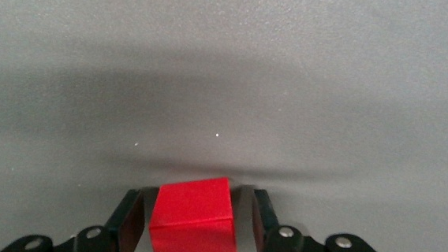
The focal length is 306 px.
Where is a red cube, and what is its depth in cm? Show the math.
Location: (194, 243)
Opposite edges: (151, 240), (235, 231)
Span in the image = sqrt((235 - 151)^2 + (240 - 231)^2) = 84 px
Physical span: about 3.4 cm
Distance = focal length * physical span / span in the image = 306 * 3.4 / 84 = 12.4 cm
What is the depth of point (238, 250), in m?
0.166
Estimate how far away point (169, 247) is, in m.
0.123
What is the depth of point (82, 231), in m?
0.115
